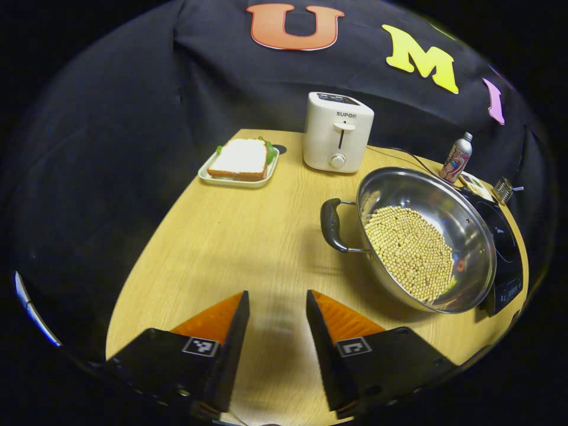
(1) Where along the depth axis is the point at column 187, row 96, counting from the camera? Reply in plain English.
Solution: The depth is 43.7cm.
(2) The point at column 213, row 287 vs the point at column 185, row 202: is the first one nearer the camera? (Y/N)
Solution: Y.
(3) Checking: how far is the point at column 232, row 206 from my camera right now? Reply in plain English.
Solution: Approximately 28.9cm.
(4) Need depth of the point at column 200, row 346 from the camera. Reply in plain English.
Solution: Maybe 6.0cm.
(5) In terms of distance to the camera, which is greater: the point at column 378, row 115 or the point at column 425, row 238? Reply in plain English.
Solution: The point at column 378, row 115 is further.
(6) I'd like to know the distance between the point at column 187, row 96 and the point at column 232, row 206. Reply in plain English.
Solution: Close to 49.5cm.
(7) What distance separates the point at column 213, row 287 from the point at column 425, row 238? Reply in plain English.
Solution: The distance is about 32.4cm.
